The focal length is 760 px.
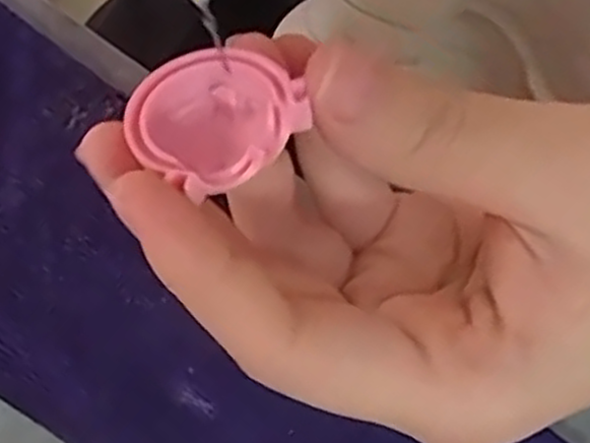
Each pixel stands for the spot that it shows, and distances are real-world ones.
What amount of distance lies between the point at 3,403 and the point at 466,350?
0.111m

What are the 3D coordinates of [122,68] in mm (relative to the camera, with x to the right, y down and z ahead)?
(-50, -43, 220)

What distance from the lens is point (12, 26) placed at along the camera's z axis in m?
0.206

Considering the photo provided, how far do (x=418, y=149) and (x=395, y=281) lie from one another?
0.111ft

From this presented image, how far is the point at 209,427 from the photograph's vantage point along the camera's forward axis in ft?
0.596

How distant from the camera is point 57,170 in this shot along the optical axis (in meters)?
0.195

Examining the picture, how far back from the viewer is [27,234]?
18.8 centimetres

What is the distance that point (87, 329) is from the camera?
181 millimetres

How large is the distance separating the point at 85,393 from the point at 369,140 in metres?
0.088

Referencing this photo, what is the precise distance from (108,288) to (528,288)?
0.304ft

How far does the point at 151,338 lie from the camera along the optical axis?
18.4 cm

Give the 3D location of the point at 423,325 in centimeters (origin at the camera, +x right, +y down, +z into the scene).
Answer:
(2.2, 2.0, 15.0)

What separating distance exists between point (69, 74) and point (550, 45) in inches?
6.30

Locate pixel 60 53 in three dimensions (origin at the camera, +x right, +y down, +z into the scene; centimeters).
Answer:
(-6.4, -4.6, 20.6)

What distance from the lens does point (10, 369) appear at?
0.582ft

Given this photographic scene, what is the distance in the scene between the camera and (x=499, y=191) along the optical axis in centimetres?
14.7

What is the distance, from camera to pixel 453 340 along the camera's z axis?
0.146 metres

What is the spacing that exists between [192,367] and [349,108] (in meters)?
0.076
